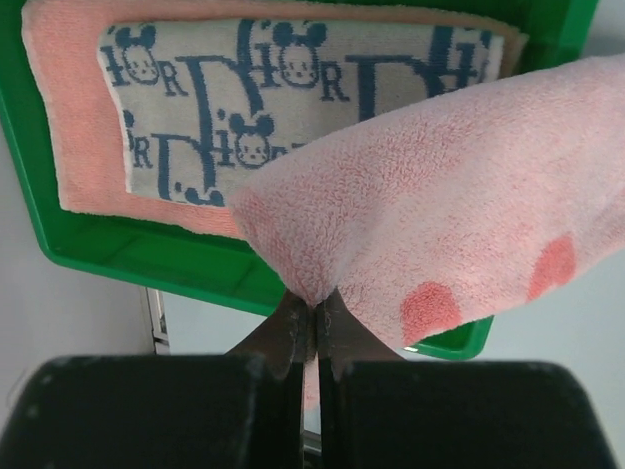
Query: what is distance between the surface at (94,173) and the pink towel located at (465,196)
Result: Around 311 mm.
Query: Of the navy-and-white patterned towel located at (285,104) and the pink towel located at (465,196), which is a longer way from the camera?
Result: The farther one is the navy-and-white patterned towel.
Query: quick q: the folded salmon towel located at (75,125) farther from cam than the surface at (248,433)? Answer yes or no.
Result: Yes.
Query: How far away does the surface at (49,178) sit from the point where this was shot?
Result: Roughly 340 mm.
Query: Which one is deeper in the image, the surface at (322,201) or the surface at (94,173)?
Result: It's the surface at (94,173).
Query: Kindly provide the distance between the navy-and-white patterned towel located at (285,104) and the folded salmon towel located at (75,125).
Result: About 191 mm.
Query: If you measured from the camera, how much farther would the surface at (169,48) be than the surface at (424,279)?
Result: Close to 89 mm.
